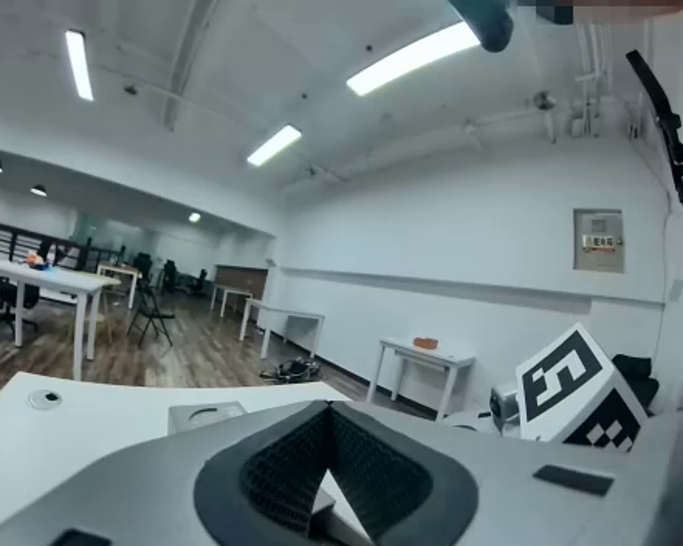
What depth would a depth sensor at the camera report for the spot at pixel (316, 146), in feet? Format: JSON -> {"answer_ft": 10.8}
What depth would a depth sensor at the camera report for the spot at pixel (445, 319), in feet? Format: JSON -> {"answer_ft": 7.7}
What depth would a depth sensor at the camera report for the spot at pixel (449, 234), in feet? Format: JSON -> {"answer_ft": 7.9}
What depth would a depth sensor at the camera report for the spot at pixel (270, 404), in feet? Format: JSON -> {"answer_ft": 1.6}
